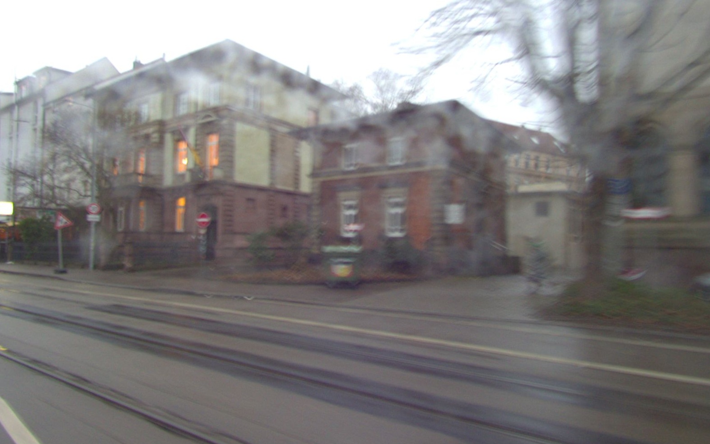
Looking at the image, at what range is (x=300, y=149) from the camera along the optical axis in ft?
107

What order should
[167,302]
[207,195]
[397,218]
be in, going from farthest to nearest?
[207,195] > [397,218] > [167,302]

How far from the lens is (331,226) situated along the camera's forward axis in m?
23.1

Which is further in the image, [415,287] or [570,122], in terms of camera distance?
[415,287]

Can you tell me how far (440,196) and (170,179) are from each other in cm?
1928

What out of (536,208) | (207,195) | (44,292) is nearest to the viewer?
(44,292)

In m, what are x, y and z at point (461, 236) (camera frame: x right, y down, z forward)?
(4.91, 0.65, 21.22)

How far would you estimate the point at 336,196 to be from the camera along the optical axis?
2295 cm

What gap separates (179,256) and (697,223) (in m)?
26.4

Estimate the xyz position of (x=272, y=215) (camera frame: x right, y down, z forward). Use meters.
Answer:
(-5.50, -0.41, 29.74)

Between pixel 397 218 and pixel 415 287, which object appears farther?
pixel 397 218

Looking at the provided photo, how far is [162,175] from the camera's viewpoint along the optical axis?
30.5 meters

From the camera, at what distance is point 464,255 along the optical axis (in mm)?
21549

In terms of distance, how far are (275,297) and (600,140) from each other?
9.32m

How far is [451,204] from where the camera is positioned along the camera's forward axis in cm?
1960

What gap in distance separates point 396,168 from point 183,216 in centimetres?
1619

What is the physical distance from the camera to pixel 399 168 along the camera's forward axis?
2096cm

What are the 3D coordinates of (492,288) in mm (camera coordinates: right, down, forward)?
(4523, 2141, 15176)

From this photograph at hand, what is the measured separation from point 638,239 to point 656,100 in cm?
739

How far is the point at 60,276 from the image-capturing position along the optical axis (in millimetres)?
21066

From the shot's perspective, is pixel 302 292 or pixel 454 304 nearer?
pixel 454 304

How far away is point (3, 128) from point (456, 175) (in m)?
51.5

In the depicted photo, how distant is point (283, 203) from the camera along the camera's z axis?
30834 mm
